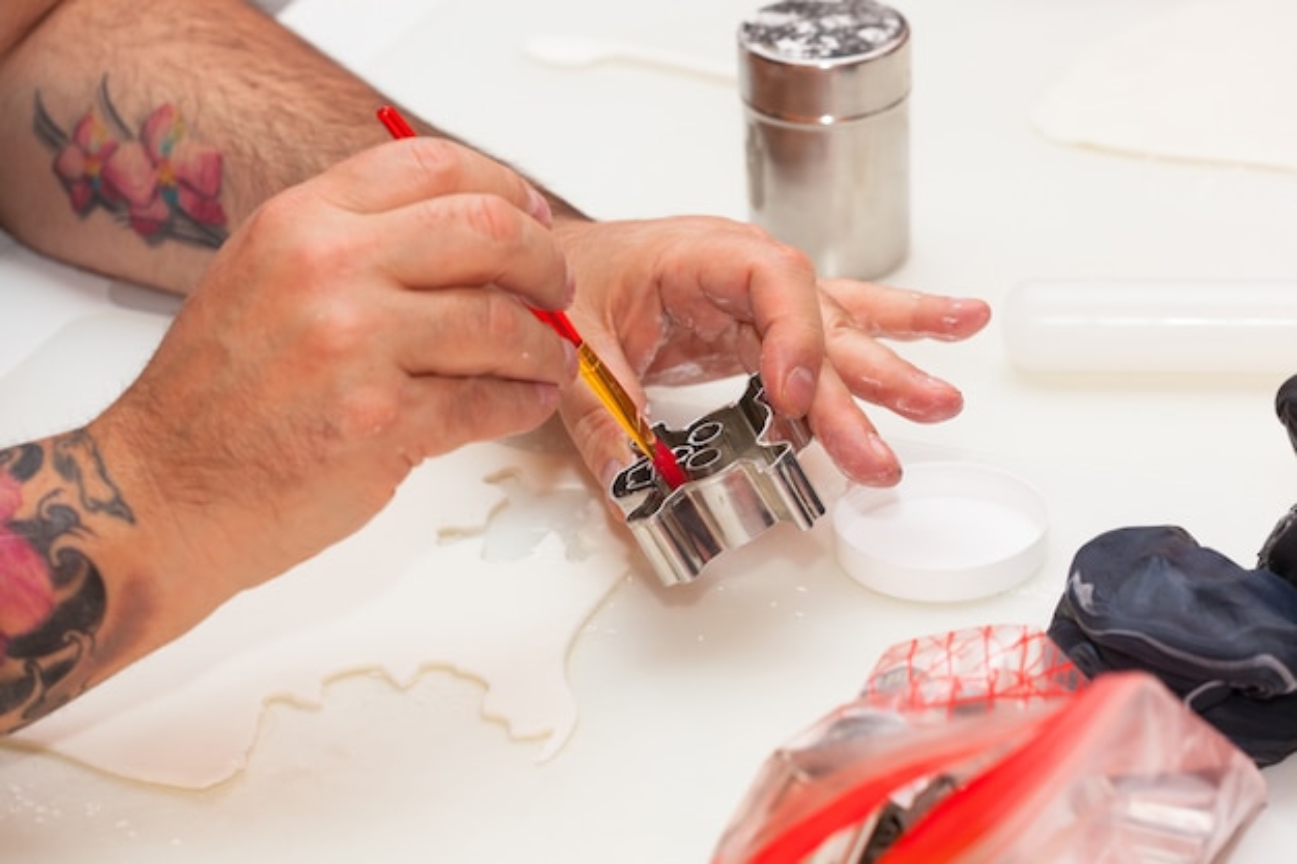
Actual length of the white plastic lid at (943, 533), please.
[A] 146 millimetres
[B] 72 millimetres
B
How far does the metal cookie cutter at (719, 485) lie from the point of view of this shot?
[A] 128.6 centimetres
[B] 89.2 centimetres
B
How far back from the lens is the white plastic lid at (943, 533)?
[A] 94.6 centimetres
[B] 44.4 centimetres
A
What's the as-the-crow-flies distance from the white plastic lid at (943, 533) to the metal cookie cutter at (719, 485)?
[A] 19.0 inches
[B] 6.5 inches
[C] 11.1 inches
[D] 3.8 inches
D
